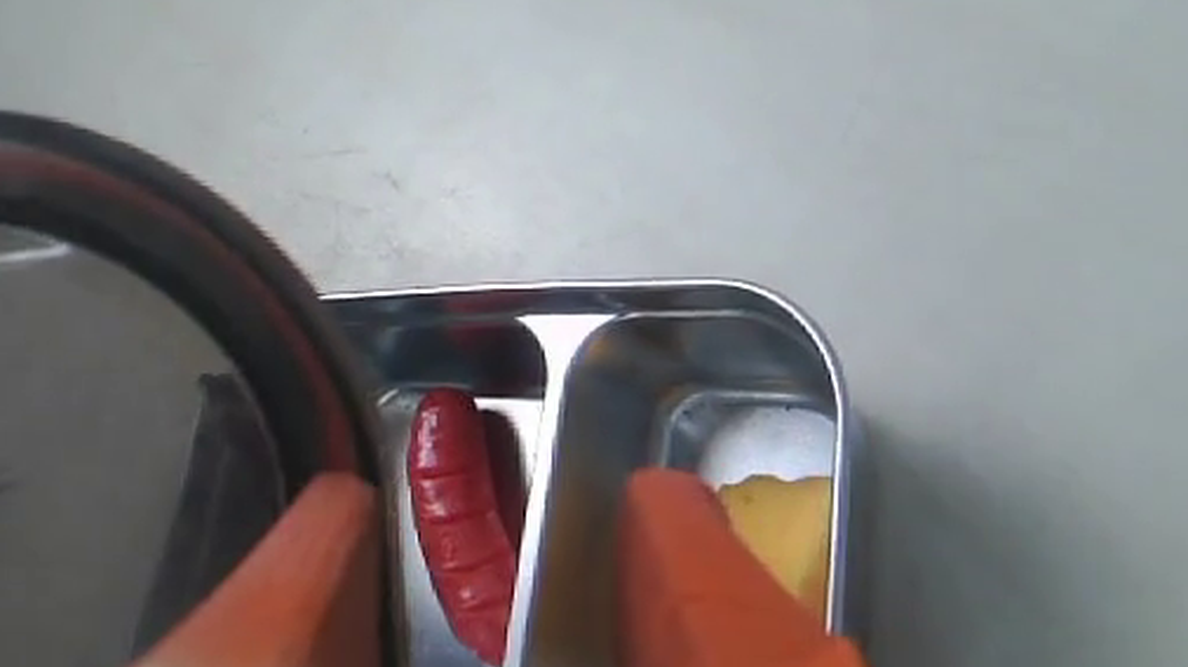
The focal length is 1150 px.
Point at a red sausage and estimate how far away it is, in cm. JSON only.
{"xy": [459, 527], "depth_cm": 36.3}
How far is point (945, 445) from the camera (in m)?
0.314
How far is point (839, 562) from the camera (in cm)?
25.5
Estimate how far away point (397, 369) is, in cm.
41.0
